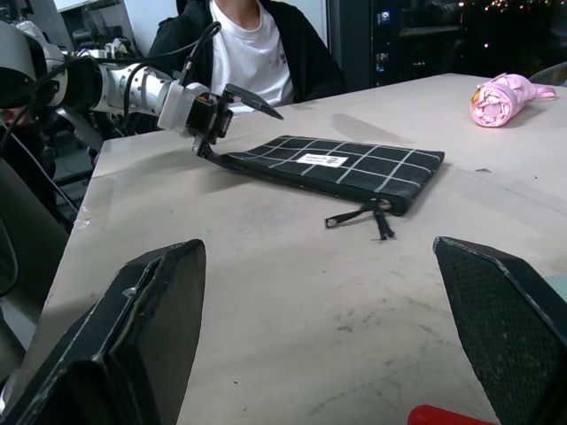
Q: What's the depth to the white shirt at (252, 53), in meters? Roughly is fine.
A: Measured from the camera, the white shirt at (252, 53) is 0.89 meters away.
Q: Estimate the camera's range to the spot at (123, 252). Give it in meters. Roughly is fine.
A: The distance between the lens and the spot at (123, 252) is 0.31 meters.
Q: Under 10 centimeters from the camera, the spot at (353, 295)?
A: no
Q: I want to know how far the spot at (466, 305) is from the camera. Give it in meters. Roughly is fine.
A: The camera is separated from the spot at (466, 305) by 0.08 meters.
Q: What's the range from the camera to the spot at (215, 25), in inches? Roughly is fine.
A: The z-distance from the camera to the spot at (215, 25) is 17 inches.
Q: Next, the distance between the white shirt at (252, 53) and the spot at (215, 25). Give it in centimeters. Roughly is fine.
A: The 3D distance between the white shirt at (252, 53) and the spot at (215, 25) comes to 50 centimeters.
